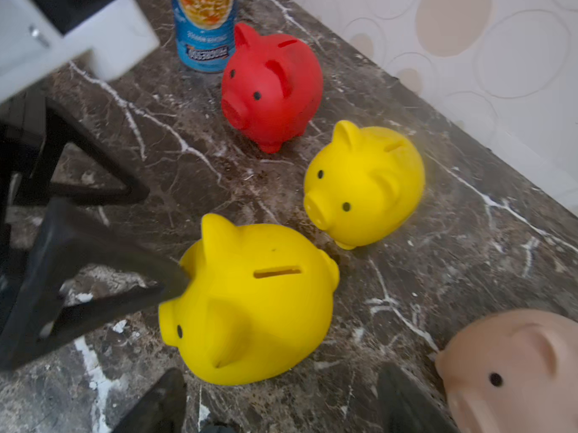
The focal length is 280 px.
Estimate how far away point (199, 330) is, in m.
0.16
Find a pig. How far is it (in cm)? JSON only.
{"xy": [272, 74], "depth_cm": 27.3}
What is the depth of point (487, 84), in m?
0.43
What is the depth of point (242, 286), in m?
0.16
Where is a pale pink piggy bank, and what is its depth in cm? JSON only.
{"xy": [548, 405], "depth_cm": 16.8}
